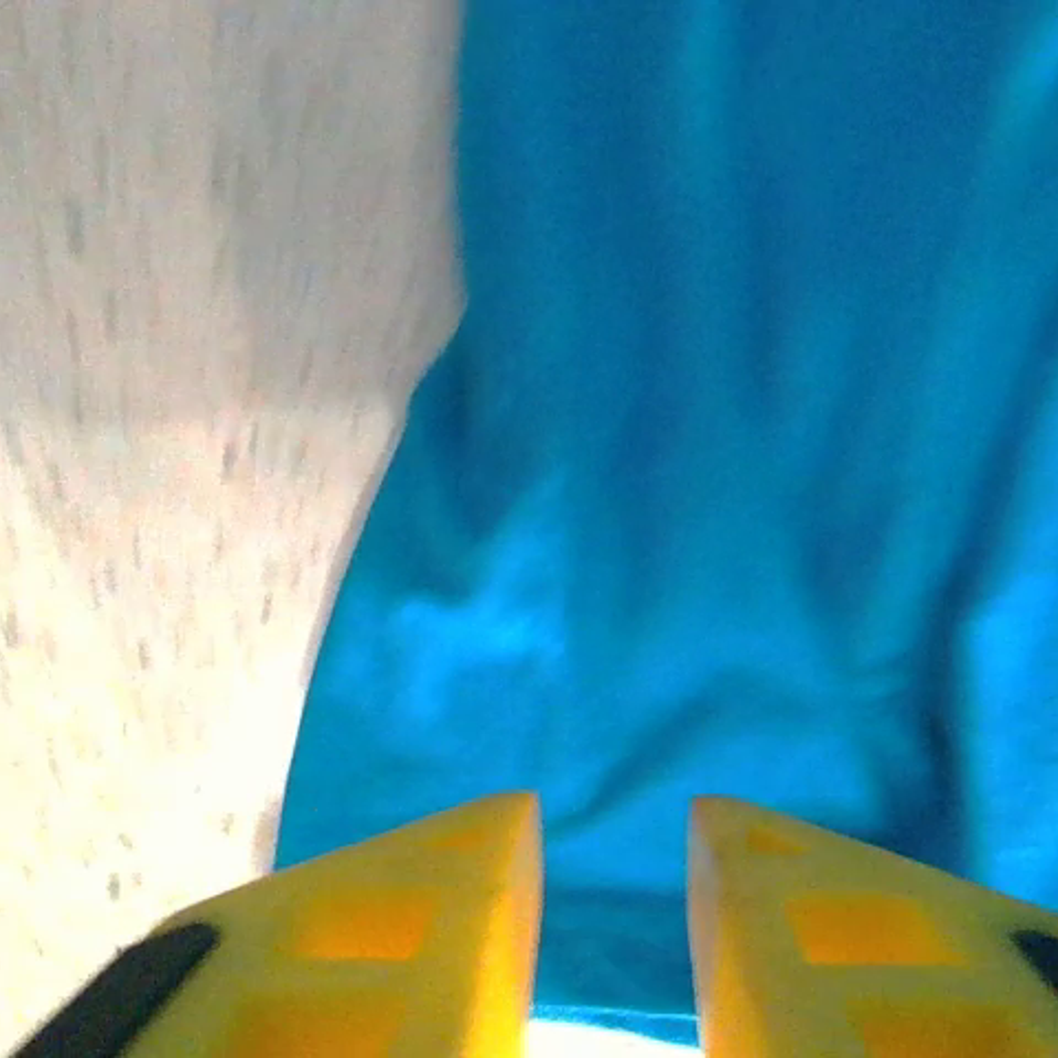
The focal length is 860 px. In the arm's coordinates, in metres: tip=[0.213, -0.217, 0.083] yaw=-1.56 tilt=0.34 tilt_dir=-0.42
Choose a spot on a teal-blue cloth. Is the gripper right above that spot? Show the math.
Teal-blue cloth: at (843, 483)
Spot straight below the gripper: (557, 641)
Error right in the image ~ 0.055 m
Error up in the image ~ 0.029 m
Image right, in the arm's axes = (cos(yaw), sin(yaw)) = (cos(-1.56), sin(-1.56)) = (0.011, -1.000)
Image up, in the arm's axes = (-sin(yaw), cos(yaw)) = (1.000, 0.011)
Move = error right * image right + error up * image up = 0.055 * (0.011, -1.000) + 0.029 * (1.000, 0.011) = (0.030, -0.055) m
Goal = tip + move = (0.213, -0.217) + (0.030, -0.055) = (0.243, -0.272) m
Distance to move = sqrt(0.030**2 + (-0.055)**2) = 0.063 m
Lined up (within 0.02 m)? 0.063 >= 0.02, so no
